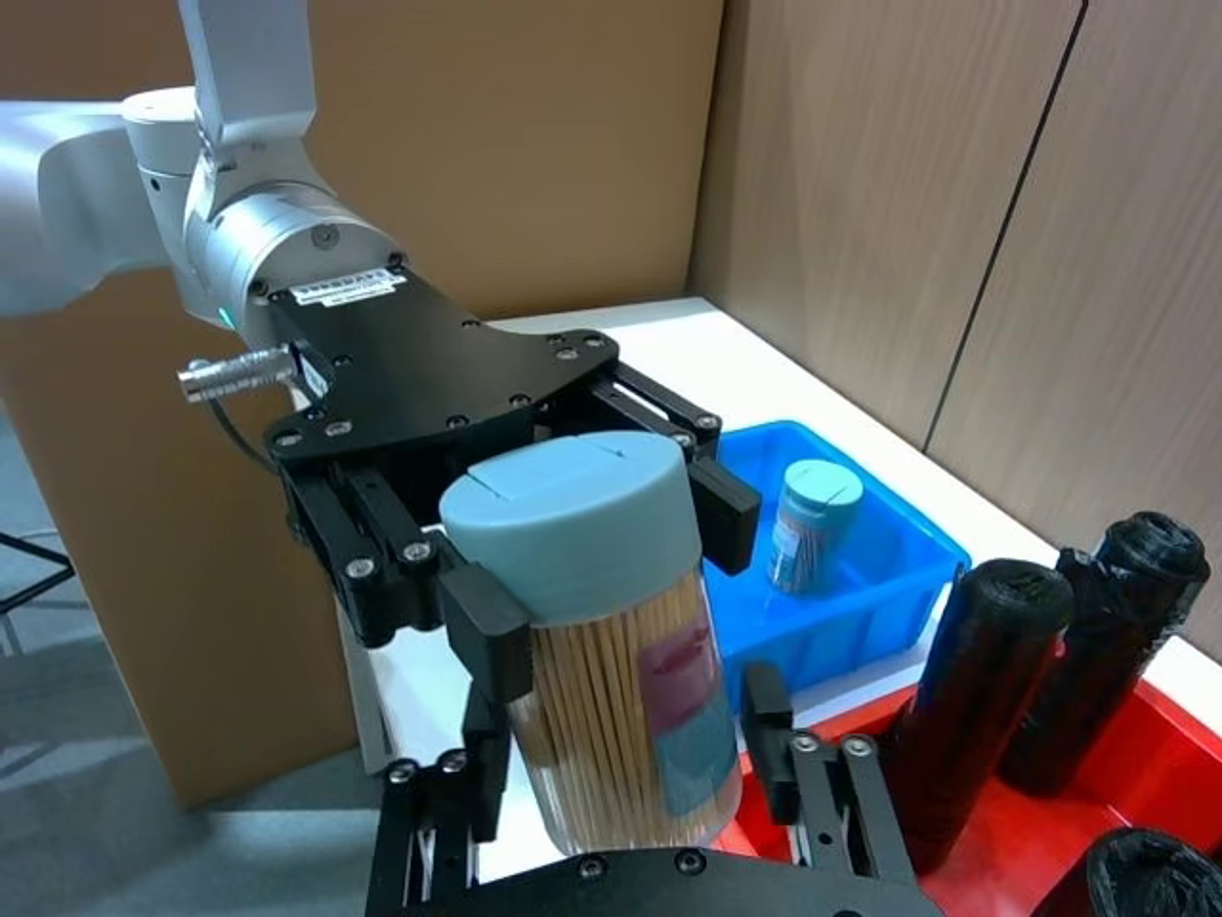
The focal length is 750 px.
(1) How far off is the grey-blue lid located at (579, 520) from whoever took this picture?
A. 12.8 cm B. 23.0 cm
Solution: A
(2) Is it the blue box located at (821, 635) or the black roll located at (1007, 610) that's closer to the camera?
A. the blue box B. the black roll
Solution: B
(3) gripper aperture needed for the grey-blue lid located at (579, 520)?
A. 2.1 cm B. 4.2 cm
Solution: B
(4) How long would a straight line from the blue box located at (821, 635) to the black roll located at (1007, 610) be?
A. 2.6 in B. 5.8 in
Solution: B
